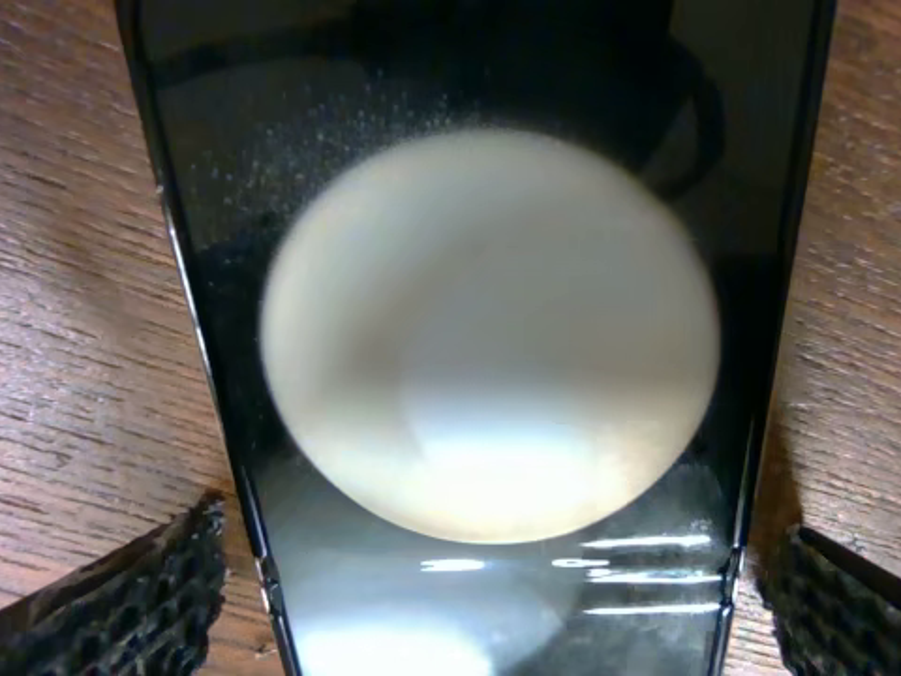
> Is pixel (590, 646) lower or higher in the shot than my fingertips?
lower
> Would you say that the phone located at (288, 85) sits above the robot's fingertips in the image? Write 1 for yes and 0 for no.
1
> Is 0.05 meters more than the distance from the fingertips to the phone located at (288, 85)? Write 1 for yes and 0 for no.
0
